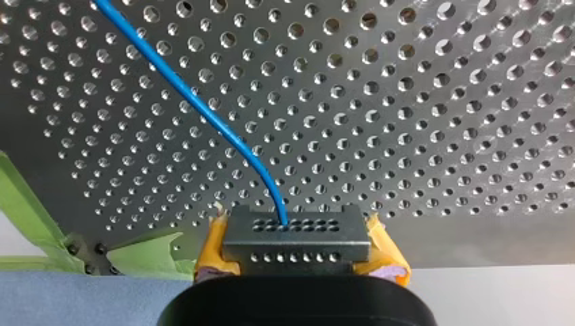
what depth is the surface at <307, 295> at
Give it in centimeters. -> Around 7.9 centimeters
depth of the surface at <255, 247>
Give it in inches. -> Around 4.4 inches
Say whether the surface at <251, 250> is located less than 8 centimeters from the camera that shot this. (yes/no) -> No
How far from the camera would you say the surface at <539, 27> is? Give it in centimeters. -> Around 21.5 centimeters
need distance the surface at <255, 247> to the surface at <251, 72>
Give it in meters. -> Around 0.160 meters
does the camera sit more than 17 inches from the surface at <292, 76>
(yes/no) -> No
